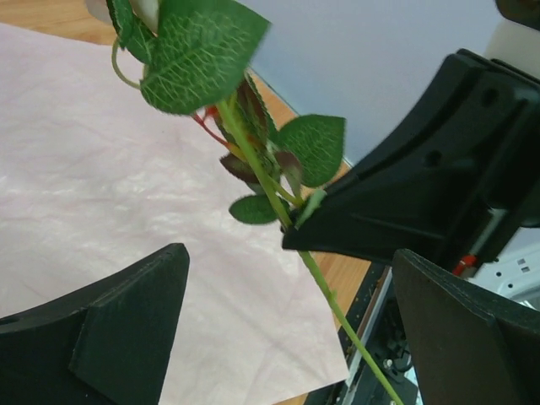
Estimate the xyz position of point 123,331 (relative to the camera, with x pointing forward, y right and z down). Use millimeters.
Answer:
(95, -37, 33)

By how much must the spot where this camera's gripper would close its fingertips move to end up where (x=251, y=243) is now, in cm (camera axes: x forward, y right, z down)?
(36.4, -3.2, 3.7)

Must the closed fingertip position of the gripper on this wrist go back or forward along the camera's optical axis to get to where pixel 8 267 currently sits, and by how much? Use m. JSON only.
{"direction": "forward", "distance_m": 0.205}

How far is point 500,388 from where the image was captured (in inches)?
2.68

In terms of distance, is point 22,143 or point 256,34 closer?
point 256,34

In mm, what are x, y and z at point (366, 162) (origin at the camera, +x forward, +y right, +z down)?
(181, 49, -20)

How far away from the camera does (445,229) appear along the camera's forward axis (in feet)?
0.575

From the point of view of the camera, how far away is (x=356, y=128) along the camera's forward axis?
2.538ft

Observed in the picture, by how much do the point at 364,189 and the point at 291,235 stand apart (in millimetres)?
42

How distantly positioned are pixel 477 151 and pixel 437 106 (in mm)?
29

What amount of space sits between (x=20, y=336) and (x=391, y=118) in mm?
748

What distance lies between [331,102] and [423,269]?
70.5 centimetres

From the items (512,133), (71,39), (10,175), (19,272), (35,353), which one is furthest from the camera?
(71,39)

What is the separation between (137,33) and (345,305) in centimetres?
49.7

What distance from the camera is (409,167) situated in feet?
0.537

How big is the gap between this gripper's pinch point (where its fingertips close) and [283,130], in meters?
0.051

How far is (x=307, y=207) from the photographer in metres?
0.174

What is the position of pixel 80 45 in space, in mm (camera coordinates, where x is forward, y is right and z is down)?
(545, -275, -228)

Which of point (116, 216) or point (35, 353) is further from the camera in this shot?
point (116, 216)

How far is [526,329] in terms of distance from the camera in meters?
0.063

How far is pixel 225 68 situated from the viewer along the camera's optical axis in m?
0.106

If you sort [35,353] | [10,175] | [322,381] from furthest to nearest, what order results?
1. [322,381]
2. [10,175]
3. [35,353]

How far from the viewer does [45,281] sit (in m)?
0.362

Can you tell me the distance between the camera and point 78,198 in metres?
0.424

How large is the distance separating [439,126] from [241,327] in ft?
1.149

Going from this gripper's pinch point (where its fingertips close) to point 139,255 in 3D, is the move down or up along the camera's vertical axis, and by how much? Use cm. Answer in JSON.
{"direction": "down", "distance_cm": 4.1}
